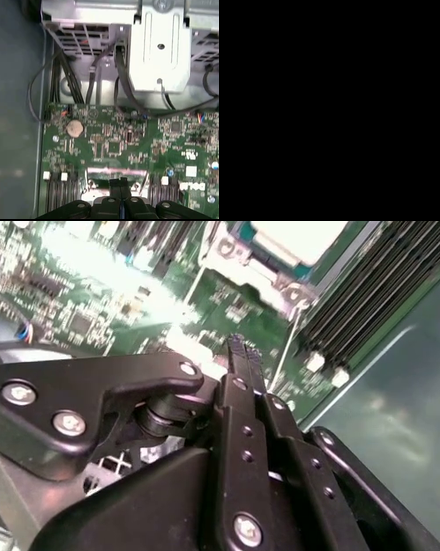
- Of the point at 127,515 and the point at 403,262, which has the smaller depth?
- Between the point at 127,515 and the point at 403,262, the lens is nearest to the point at 127,515.
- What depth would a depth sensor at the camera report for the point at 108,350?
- The distance from the camera to the point at 108,350 comes out to 22.1 cm.
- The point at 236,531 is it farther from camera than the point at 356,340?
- no
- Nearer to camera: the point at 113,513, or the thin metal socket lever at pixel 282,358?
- Depth-wise, of the point at 113,513 and the thin metal socket lever at pixel 282,358, the nearer is the point at 113,513.
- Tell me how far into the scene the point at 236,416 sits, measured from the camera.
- In this image, the depth of the point at 236,416 is roughly 9.8 cm.
